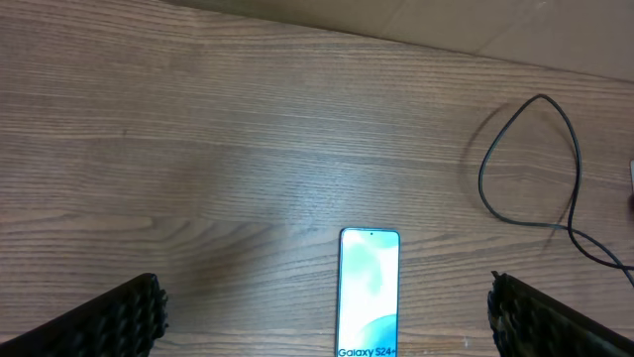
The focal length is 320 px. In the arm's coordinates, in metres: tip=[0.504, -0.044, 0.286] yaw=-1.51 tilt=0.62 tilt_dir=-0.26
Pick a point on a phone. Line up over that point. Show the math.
Phone: pixel (370, 246)
Going straight down, the gripper lands at: (261, 237)
Gap right in the image ≈ 0.131 m
Gap up in the image ≈ -0.010 m
Image right, in the arm's axes = (cos(yaw), sin(yaw)) = (cos(-1.51), sin(-1.51)) = (0.061, -0.998)
Image up, in the arm's axes = (-sin(yaw), cos(yaw)) = (0.998, 0.061)
Move = gap right · image right + gap up · image up = 0.131 · (0.061, -0.998) + (-0.010) · (0.998, 0.061) = (-0.002, -0.131) m
Target = tip + move = (0.504, -0.044) + (-0.002, -0.131) = (0.502, -0.175) m
Distance to move = √((-0.002)² + (-0.131)²) = 0.131 m
Lined up already (within 0.02 m)? 0.131 ≥ 0.02, so no
